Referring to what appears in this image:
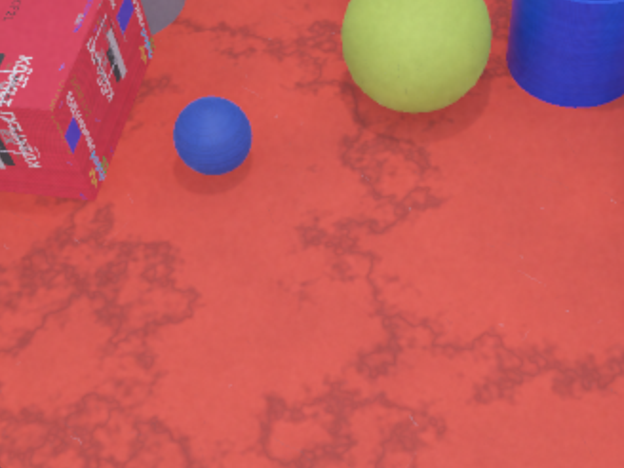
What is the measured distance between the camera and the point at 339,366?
45.4cm

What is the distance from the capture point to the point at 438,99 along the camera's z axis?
0.508 meters

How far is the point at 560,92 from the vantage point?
52.8 centimetres

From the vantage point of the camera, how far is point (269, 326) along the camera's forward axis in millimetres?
471

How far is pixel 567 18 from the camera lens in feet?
1.592
